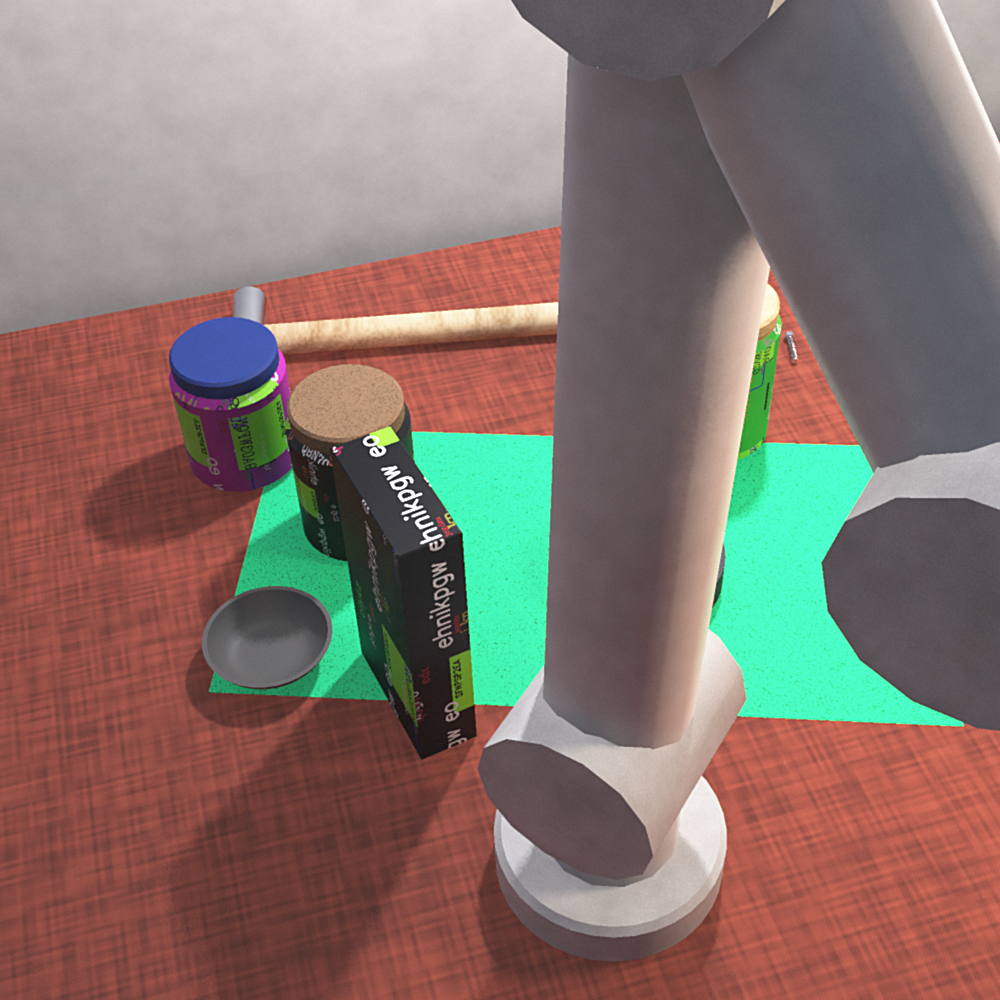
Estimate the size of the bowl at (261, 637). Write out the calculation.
True size ≈ 8.2 cm
Endpoints: (203, 637), (331, 637)
Size in pixels = 331 - 203 = 128 px
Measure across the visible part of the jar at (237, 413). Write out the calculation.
True size ≈ 12.4 cm
Endpoints: (213, 319), (256, 488)
Size in pixels = √((256 - 213)² + (488 - 319)²) = 174 px
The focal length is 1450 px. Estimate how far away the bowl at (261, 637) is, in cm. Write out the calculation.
Depth = focal length · true size / size in pixels = 1450 · 8.2 / 128 = 92.9 cm
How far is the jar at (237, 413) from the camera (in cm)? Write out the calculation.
Depth = focal length · true size / size in pixels = 1450 · 12.4 / 174 = 103.3 cm
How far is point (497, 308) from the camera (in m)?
1.152
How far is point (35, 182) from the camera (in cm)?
133.8
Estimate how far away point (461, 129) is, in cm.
142.6
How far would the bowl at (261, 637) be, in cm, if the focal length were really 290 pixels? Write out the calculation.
Depth = focal length · true size / size in pixels = 290 · 8.2 / 128 = 18.6 cm
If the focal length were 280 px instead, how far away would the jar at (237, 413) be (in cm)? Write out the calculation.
Depth = focal length · true size / size in pixels = 280 · 12.4 / 174 = 20.0 cm
